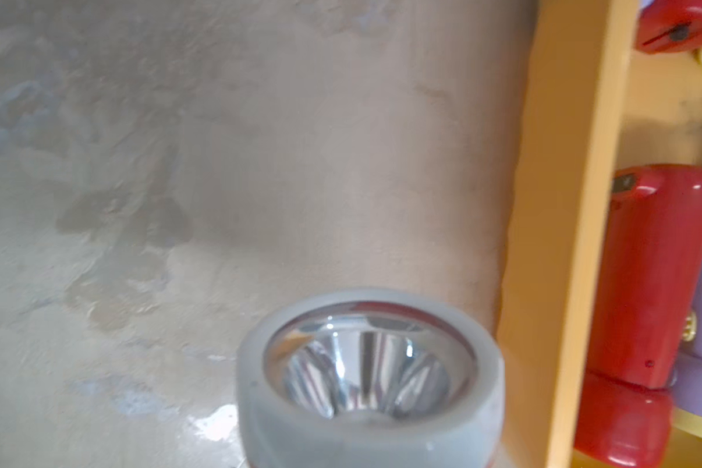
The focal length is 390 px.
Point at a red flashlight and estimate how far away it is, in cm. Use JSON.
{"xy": [662, 201], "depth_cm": 16.4}
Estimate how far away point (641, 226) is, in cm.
16.9
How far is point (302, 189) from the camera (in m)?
0.162
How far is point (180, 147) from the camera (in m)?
0.151
